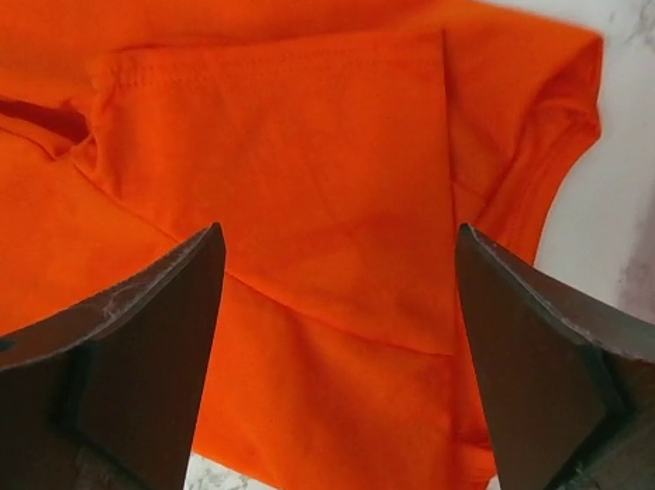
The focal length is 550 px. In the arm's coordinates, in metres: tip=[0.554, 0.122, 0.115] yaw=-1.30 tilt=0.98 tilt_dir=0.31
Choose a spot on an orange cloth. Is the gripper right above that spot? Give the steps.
Orange cloth: at (120, 80)
Where the gripper would land: (351, 237)
Error right in the picture ≈ -0.097 m
Error up in the picture ≈ 0.065 m
Picture right, in the arm's axes = (cos(yaw), sin(yaw)) = (cos(-1.30), sin(-1.30)) = (0.267, -0.964)
Picture up, in the arm's axes = (-sin(yaw), cos(yaw)) = (0.964, 0.267)
Move = error right × picture right + error up × picture up = -0.097 × (0.267, -0.964) + 0.065 × (0.964, 0.267) = (0.037, 0.111) m
Goal = tip + move = (0.554, 0.122) + (0.037, 0.111) = (0.591, 0.233) m
Distance to move = √(0.037² + 0.111²) = 0.117 m
Lined up (within 0.02 m)? 0.117 ≥ 0.02, so no
